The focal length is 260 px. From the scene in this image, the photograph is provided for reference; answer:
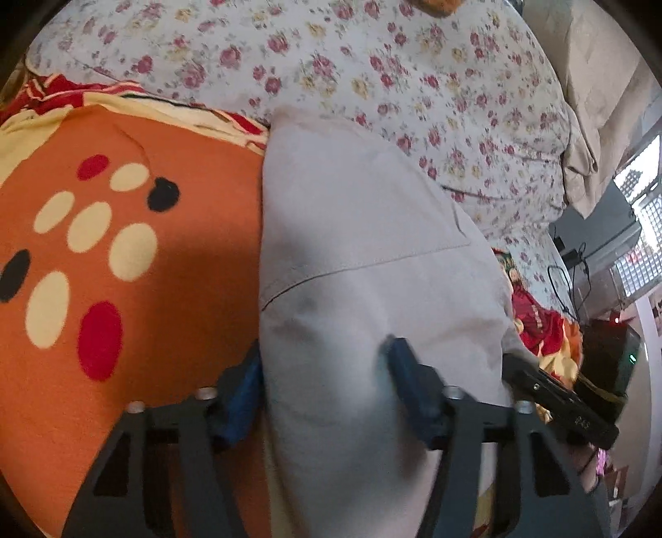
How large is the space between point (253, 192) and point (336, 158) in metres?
0.071

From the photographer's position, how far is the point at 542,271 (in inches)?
17.81

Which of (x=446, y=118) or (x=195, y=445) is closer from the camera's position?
(x=195, y=445)

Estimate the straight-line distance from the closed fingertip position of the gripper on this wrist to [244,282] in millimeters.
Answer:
59

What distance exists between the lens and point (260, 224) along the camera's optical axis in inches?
6.79

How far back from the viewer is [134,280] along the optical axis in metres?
0.100

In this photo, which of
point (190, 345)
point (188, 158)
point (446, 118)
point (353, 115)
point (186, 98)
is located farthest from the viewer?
point (446, 118)

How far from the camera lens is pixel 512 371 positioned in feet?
0.501

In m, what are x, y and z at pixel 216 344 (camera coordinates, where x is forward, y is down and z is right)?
(0.110, 0.032, -0.055)

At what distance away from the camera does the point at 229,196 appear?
17.3 centimetres

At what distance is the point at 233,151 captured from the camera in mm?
210

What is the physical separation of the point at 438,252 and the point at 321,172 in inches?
3.75

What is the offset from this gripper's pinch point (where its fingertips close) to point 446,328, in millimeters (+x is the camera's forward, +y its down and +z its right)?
(9, -4, 69)

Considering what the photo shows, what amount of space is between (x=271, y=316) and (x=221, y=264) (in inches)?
2.00

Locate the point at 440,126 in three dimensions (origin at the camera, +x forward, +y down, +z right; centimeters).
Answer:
(32.7, -23.9, 17.3)

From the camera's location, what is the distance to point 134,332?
0.088 metres

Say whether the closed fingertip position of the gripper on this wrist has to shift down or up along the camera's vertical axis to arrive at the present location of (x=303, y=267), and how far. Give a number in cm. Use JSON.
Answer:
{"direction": "up", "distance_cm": 3.9}

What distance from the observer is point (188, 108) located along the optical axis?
0.683 ft

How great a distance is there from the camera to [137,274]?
103 millimetres

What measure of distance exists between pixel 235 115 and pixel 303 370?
291 millimetres

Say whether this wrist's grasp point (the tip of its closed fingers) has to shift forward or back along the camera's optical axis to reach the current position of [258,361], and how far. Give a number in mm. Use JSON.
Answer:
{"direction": "back", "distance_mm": 30}

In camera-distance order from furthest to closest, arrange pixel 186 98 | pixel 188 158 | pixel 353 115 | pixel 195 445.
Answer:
pixel 353 115 → pixel 186 98 → pixel 188 158 → pixel 195 445

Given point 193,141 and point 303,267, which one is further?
point 193,141

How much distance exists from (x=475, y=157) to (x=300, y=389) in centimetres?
47.4

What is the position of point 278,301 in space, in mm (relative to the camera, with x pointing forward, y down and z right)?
(113, 11, -24)

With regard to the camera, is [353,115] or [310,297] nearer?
[310,297]

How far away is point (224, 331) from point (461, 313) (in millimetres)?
140
